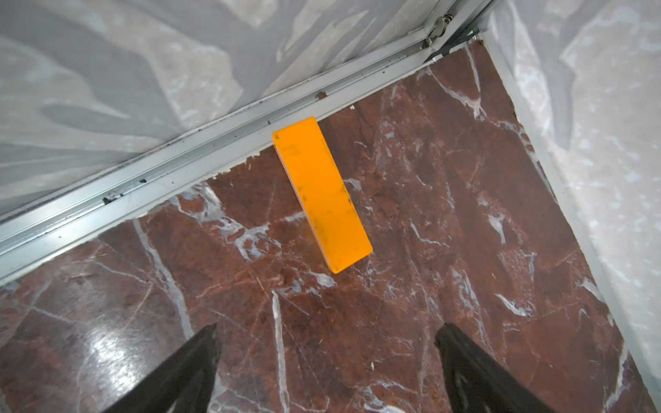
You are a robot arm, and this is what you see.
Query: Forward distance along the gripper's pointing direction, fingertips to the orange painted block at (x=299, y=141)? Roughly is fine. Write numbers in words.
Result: Eight centimetres.
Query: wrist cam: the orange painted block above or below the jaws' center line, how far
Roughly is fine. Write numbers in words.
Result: Up: six centimetres.
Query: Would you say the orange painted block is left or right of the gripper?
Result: Left.
